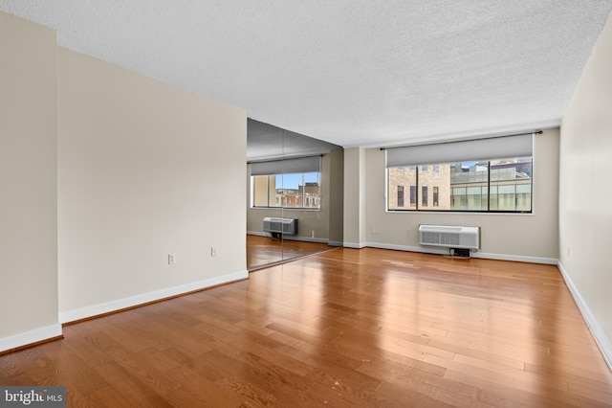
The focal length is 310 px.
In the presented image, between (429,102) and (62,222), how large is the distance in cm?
435

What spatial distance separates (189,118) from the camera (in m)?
3.76

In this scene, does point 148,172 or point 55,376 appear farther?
point 148,172

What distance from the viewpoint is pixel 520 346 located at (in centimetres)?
237

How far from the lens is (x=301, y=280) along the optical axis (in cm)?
438

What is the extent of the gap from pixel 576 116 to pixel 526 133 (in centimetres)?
206

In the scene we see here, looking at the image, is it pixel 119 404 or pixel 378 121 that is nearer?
pixel 119 404

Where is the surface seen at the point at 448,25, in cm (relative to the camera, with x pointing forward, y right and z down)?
(232, 109, -136)

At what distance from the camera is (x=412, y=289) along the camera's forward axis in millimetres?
3893

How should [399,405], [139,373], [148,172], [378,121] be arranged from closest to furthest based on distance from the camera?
[399,405] → [139,373] → [148,172] → [378,121]

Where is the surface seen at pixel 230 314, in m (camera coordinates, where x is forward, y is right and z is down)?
(3.03, -0.75, 1.10)

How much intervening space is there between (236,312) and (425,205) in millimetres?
5110

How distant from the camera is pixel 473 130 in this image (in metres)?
5.70

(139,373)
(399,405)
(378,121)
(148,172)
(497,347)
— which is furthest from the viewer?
(378,121)

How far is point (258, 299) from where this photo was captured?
3.50 m

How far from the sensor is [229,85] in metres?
3.58

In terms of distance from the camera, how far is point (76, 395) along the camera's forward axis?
69.2 inches

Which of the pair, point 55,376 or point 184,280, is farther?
point 184,280

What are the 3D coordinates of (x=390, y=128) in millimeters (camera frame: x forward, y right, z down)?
(5641, 1565, -1388)

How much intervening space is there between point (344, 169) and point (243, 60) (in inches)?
189

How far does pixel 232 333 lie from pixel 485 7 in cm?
312

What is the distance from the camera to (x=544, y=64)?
297cm

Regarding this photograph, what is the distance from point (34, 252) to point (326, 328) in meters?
2.44
